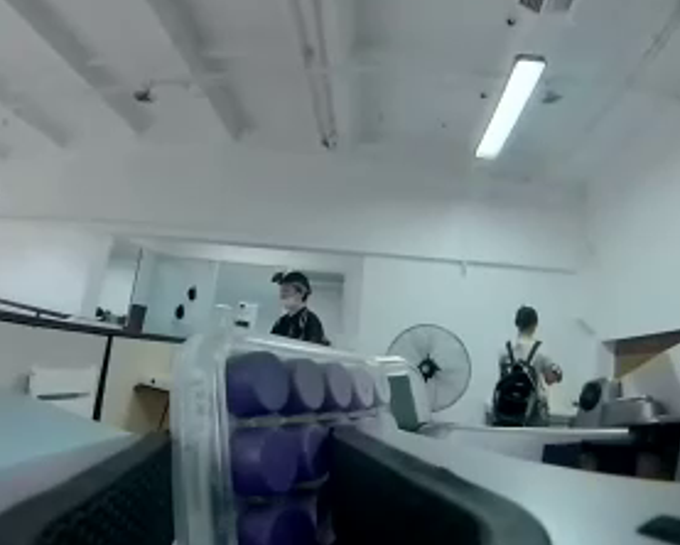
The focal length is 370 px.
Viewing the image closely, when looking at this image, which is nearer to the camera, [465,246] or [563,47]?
[563,47]

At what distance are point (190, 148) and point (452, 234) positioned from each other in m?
3.321

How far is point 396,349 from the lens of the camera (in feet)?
11.209

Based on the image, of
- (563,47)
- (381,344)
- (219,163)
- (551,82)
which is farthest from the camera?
(219,163)

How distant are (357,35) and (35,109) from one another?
166.75 inches

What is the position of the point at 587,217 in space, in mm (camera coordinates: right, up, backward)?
(2760, 567, -3900)

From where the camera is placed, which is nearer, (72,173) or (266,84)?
(266,84)

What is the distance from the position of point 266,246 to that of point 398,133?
1928 millimetres

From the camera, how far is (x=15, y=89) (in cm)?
317.9

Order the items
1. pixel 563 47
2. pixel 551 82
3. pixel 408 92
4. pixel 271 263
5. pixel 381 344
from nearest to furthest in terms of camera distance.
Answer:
pixel 563 47, pixel 551 82, pixel 408 92, pixel 381 344, pixel 271 263

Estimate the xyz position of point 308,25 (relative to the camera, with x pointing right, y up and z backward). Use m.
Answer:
(-0.166, 1.829, -2.439)

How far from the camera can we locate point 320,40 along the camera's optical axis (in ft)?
8.236

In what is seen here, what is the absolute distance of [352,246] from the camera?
3.963 metres

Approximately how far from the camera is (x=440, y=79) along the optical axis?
3.098 metres

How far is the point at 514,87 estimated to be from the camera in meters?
2.254

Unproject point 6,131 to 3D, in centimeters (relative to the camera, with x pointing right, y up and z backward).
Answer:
(-478.0, 208.3, -380.1)

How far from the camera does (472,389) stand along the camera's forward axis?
11.764ft

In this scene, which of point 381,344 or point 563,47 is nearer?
point 563,47

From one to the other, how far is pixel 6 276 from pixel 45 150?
6.799ft

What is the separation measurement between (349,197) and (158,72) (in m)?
2.495

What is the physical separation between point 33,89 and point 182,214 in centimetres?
255.7

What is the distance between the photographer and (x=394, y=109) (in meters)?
3.594

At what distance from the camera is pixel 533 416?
3.056 metres
